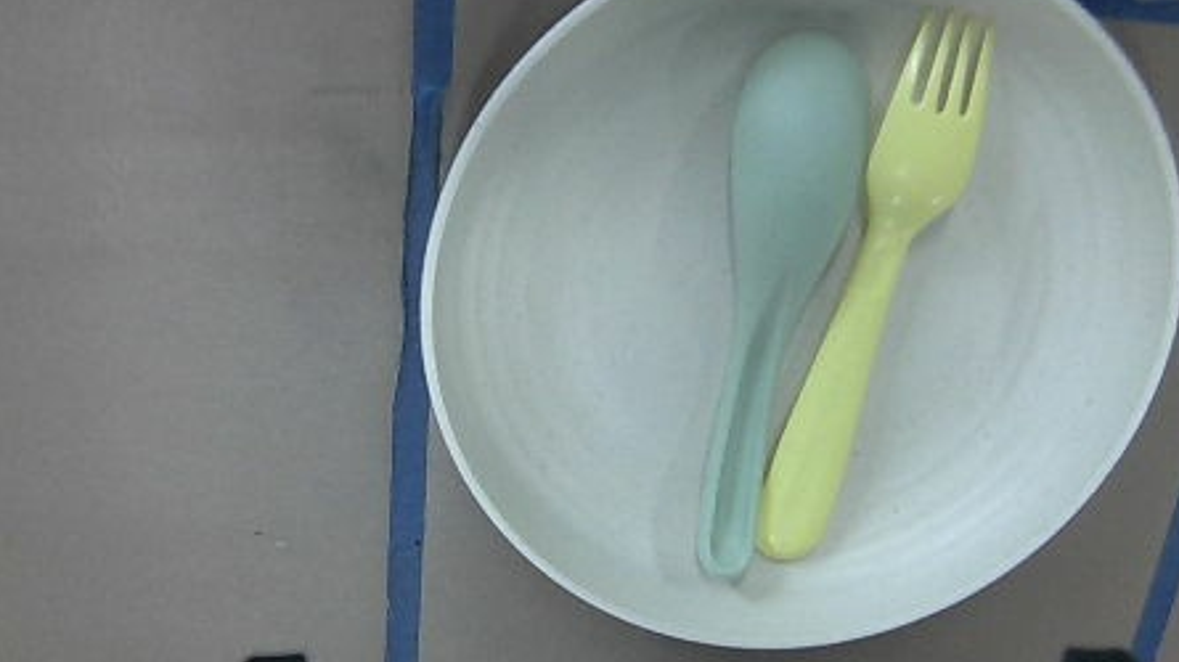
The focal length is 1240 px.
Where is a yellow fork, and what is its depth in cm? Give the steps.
Location: (933, 120)
Opposite edges: (788, 560), (969, 18)
Apparent size = sqrt((969 - 788)**2 + (560 - 18)**2) = 571 px
True size ~ 15.6 cm
Distance = focal length * true size / apparent size = 1240 * 15.6 / 571 = 33.9 cm
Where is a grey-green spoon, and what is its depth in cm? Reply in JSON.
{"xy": [798, 133], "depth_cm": 31.5}
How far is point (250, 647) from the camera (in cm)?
37.2
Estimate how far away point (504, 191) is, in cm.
32.3
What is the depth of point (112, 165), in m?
0.31
